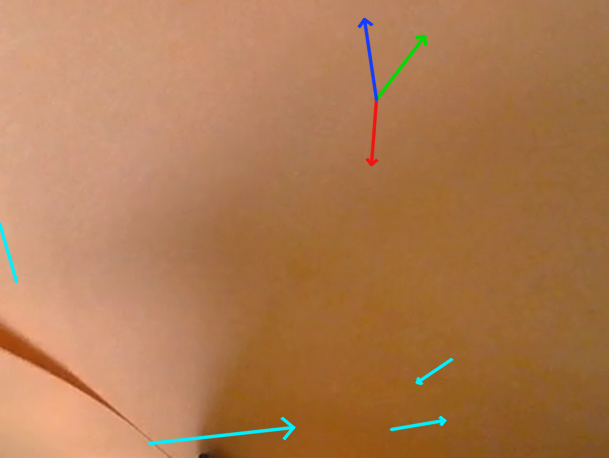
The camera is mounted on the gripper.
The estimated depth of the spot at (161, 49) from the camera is 67 mm.
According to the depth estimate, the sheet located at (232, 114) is 66 mm from the camera.
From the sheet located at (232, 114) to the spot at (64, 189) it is 26 mm.
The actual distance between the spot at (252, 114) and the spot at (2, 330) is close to 54 mm.
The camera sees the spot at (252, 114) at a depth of 65 mm.
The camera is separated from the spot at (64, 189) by 80 mm.
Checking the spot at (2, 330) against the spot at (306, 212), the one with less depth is the spot at (306, 212).
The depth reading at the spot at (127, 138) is 73 mm.
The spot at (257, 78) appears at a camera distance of 64 mm.
